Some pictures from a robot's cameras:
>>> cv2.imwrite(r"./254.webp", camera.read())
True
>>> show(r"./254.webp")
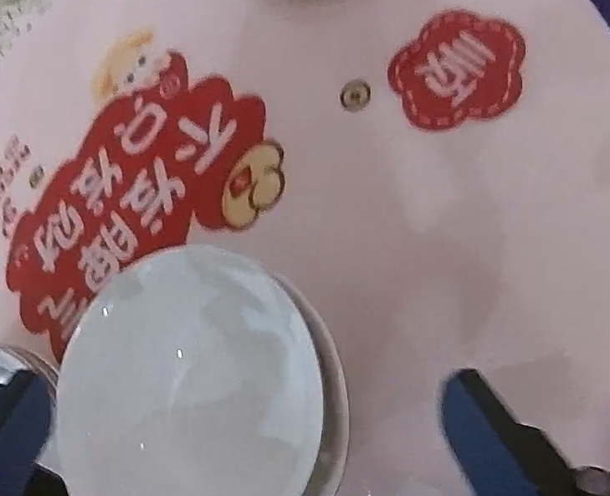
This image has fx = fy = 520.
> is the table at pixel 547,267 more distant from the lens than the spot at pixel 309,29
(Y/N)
N
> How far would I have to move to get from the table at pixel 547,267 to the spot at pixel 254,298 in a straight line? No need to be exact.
12 cm
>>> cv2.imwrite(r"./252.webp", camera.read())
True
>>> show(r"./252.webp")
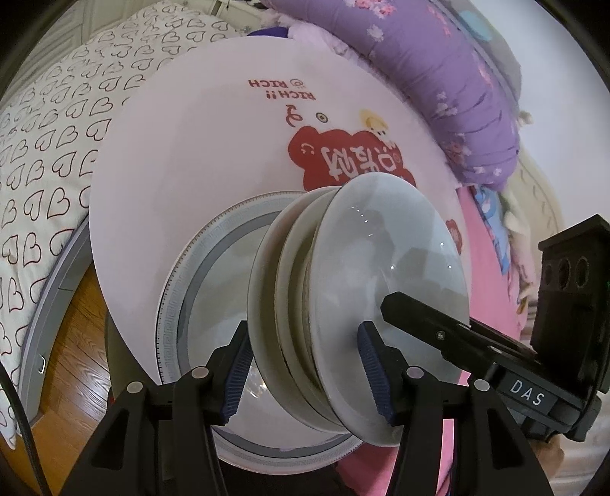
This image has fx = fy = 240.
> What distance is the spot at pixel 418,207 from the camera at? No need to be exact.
15 cm
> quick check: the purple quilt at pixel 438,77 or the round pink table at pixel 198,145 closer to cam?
The round pink table
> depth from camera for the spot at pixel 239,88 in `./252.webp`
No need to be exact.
23 cm
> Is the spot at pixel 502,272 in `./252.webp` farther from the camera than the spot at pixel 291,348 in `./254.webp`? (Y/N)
Y
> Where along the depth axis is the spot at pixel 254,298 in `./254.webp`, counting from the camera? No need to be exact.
17 cm
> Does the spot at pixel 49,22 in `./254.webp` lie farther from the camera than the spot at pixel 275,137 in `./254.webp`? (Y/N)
Y
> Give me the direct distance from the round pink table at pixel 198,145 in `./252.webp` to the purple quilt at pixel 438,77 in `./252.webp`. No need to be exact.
68 cm
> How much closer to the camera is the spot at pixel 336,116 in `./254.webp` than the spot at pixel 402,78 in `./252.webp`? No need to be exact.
27 cm
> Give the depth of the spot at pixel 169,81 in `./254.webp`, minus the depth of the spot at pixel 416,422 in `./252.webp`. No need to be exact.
28 cm
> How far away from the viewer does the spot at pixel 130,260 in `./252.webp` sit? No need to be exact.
15 cm
